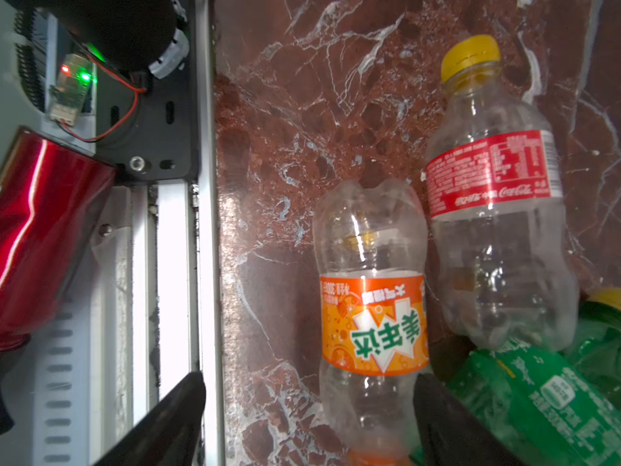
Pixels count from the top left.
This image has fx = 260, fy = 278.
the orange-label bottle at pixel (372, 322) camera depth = 12.2 cm.
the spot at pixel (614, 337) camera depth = 15.1 cm.
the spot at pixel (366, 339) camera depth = 12.2 cm.
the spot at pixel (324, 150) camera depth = 19.1 cm.
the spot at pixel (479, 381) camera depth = 15.6 cm.
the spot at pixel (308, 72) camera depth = 19.6 cm.
